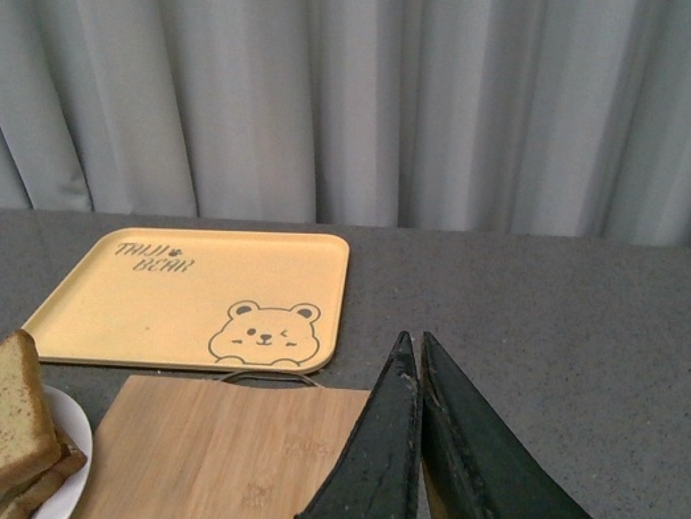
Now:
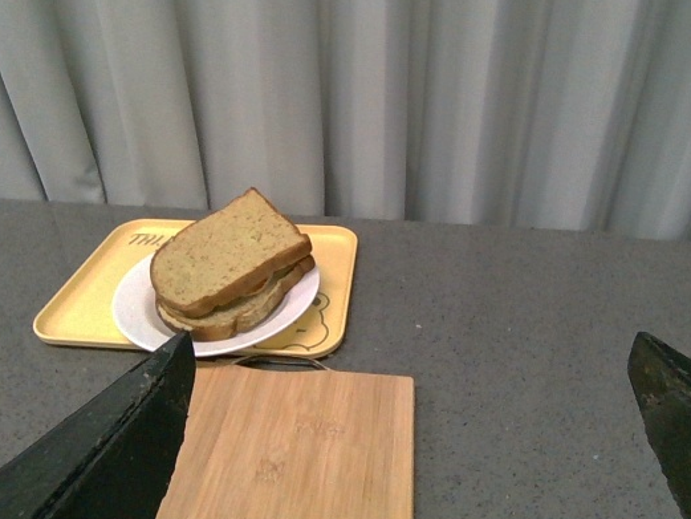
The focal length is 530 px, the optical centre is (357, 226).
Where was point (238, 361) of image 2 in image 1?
[225, 378]
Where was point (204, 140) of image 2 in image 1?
[193, 146]
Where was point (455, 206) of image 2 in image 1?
[450, 211]
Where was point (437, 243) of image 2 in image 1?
[430, 251]
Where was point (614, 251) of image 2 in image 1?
[611, 258]
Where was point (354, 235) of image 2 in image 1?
[346, 243]
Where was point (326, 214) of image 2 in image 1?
[318, 221]
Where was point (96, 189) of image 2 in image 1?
[82, 196]
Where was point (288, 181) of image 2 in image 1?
[278, 187]
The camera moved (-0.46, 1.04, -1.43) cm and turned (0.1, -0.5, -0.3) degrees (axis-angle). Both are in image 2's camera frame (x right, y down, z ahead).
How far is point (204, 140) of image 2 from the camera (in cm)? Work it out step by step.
Match in image 1: (193, 146)
Lens distortion: small
Corrected for the turn = (193, 146) rotated by (-0.1, 0.5, 0.3) degrees = (199, 146)
Parallax in y = 146 - 140 = 6 px, too small to triangulate
Estimated depth ≈ 70.6 cm
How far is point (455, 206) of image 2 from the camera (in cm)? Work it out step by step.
Match in image 1: (450, 211)
Lens distortion: small
Corrected for the turn = (450, 211) rotated by (-0.1, 0.5, 0.3) degrees = (455, 212)
Parallax in y = 212 - 206 = 6 px, too small to triangulate
Estimated depth ≈ 71.8 cm
